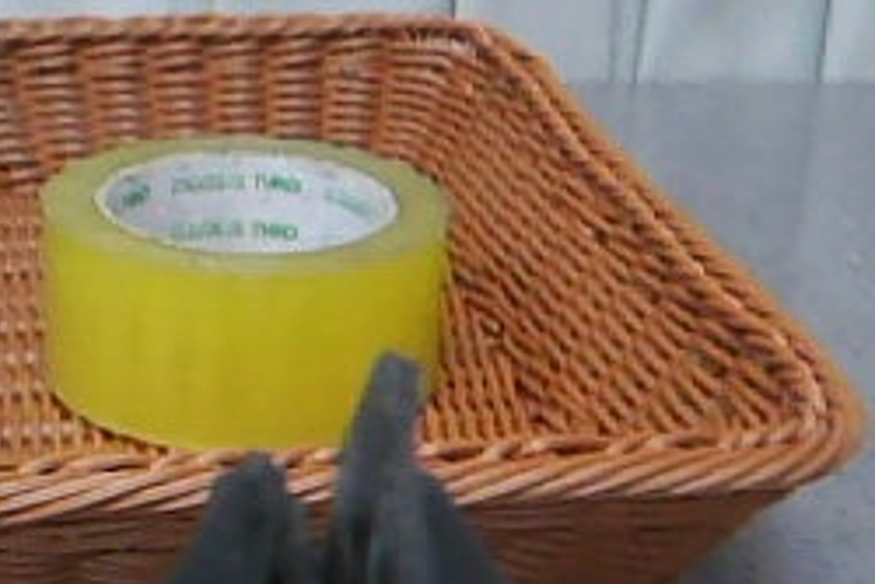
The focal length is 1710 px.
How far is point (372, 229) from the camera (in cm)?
46.8
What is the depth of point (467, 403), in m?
0.472
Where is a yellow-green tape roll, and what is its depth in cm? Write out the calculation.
Location: (229, 271)
Opposite edges: (47, 292), (439, 292)
Apparent span = 439 - 47 = 392 px
Real span ≈ 10.2 cm
Distance from the camera = focal length × real span / apparent span = 1710 × 10.2 / 392 = 44.5 cm
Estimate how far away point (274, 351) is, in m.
0.424
